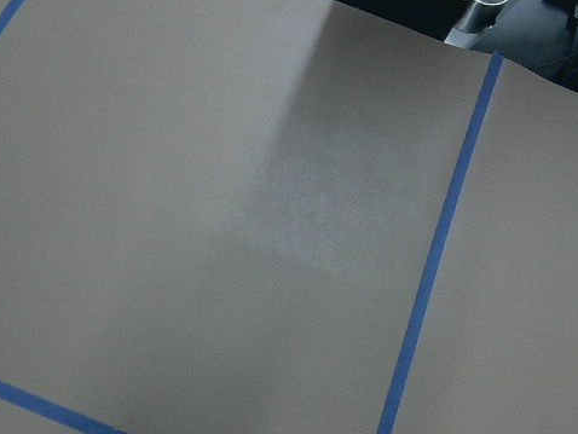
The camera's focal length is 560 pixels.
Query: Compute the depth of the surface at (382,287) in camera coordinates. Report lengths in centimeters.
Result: 42.6 centimeters or so.
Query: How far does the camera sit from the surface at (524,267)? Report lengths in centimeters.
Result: Looks like 44.4 centimeters.
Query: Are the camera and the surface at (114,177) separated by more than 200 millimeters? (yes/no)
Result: yes
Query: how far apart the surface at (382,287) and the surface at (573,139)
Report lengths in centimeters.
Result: Just about 22.3 centimeters.
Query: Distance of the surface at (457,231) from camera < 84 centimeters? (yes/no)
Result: yes
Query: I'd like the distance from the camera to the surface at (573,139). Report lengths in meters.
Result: Somewhere near 0.489 meters.
